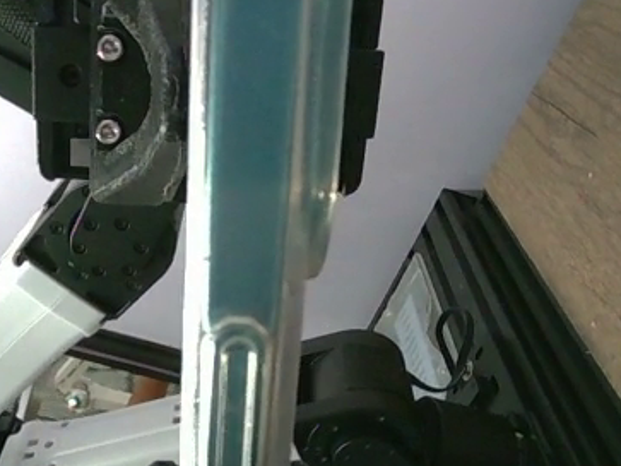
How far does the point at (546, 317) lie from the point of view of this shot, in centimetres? about 45.5cm
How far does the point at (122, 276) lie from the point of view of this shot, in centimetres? about 29.6cm
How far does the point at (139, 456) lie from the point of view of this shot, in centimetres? about 37.4cm
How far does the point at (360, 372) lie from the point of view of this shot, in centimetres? about 37.8cm
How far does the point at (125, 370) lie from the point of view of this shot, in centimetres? about 72.6cm
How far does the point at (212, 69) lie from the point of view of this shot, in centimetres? about 6.0cm
